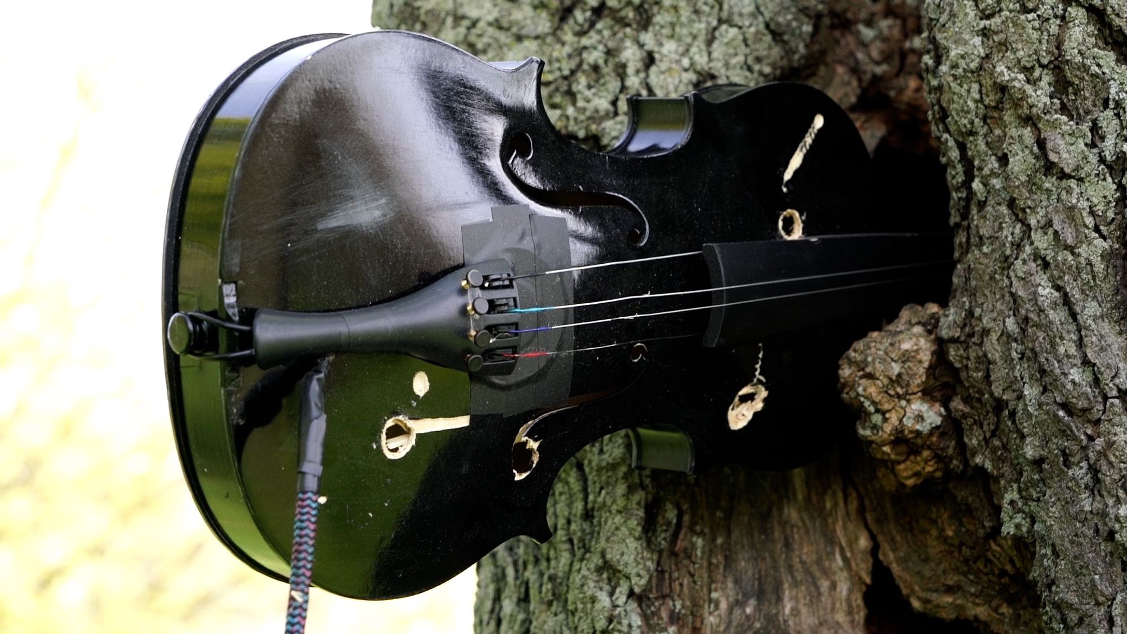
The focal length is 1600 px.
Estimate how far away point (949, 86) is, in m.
0.691
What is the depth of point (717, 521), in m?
0.772
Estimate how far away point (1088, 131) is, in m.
0.642
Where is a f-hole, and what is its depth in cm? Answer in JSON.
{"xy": [564, 196], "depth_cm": 64.5}
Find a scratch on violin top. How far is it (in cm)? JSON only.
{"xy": [801, 150], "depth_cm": 74.0}
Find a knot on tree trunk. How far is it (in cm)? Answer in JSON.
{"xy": [905, 396], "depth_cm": 70.9}
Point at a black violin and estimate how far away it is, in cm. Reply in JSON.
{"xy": [501, 296], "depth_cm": 60.6}
